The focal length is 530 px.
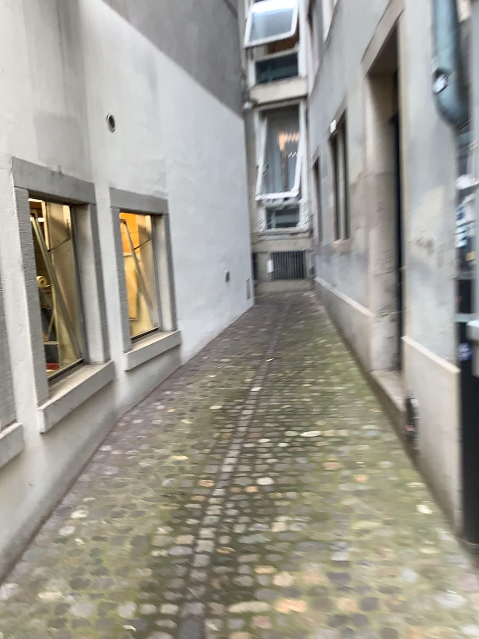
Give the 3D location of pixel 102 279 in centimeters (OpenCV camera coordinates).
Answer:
(-102, -25, 398)

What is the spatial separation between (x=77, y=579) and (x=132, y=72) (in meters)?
4.07

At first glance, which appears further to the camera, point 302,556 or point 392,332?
point 392,332

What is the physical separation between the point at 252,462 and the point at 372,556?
3.59 ft

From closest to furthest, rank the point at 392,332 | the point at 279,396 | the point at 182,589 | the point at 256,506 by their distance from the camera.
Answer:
the point at 182,589 < the point at 256,506 < the point at 392,332 < the point at 279,396

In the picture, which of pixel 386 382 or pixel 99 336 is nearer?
pixel 386 382

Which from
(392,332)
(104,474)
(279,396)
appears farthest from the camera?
(279,396)

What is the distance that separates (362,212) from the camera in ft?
14.6

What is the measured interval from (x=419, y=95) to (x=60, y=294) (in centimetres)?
268

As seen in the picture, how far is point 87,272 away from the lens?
155 inches

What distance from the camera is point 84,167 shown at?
12.2ft

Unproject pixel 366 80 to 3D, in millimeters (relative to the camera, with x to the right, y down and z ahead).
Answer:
(988, -1791, 4098)

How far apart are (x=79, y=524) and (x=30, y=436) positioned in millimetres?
536

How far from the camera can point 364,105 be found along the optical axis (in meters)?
4.20

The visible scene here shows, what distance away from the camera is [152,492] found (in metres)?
3.06

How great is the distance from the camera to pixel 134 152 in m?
4.63

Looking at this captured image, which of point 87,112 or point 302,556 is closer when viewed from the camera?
point 302,556

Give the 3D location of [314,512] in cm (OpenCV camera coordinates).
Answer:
(39, 103, 276)

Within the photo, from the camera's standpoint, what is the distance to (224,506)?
286 centimetres

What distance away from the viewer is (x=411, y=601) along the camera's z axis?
212 centimetres

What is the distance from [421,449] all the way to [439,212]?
130 centimetres

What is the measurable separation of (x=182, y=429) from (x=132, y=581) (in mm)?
1559

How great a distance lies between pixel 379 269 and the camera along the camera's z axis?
4.06m
